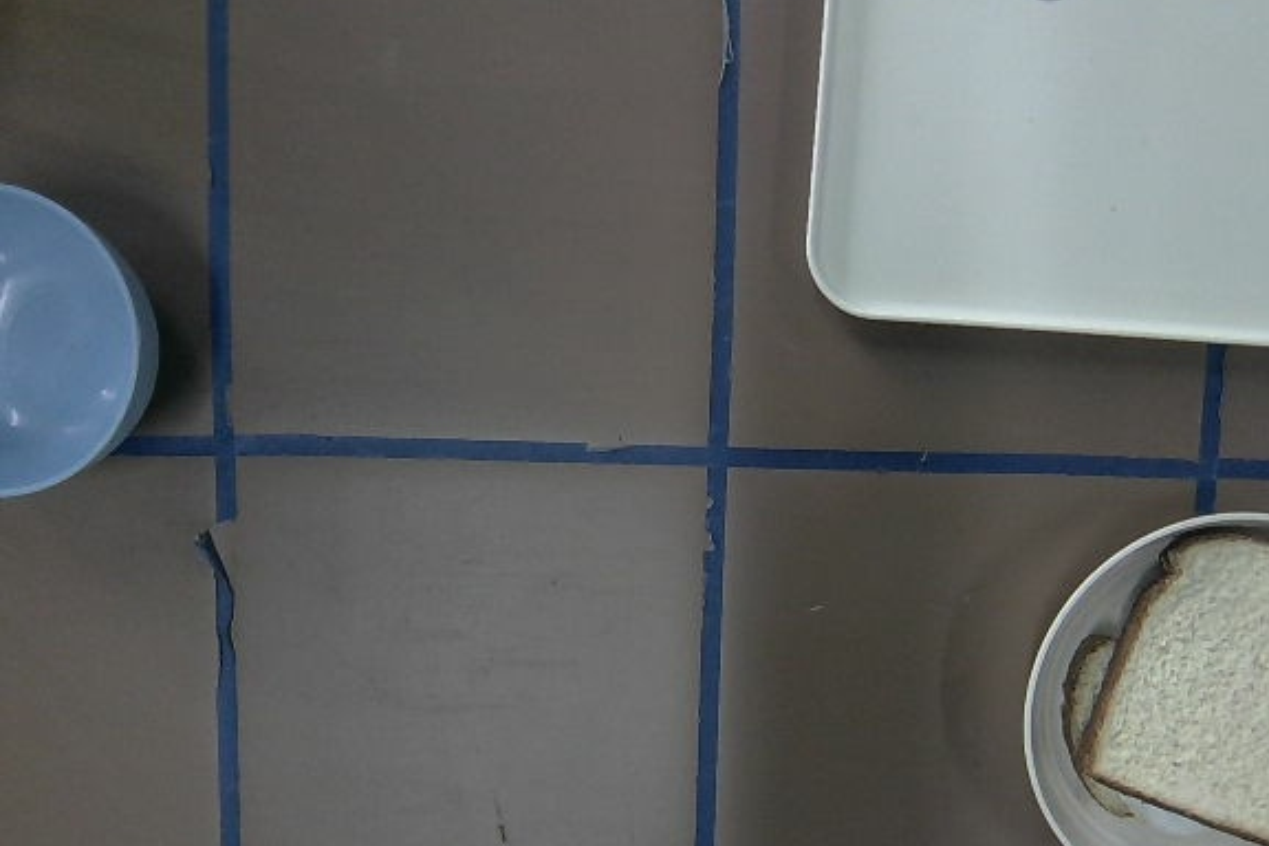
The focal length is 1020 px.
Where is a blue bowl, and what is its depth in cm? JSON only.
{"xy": [76, 311], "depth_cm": 48.0}
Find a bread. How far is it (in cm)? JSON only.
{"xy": [1226, 703], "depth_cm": 47.3}
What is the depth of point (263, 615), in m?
0.505
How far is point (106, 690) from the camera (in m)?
0.508
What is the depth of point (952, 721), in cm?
51.5
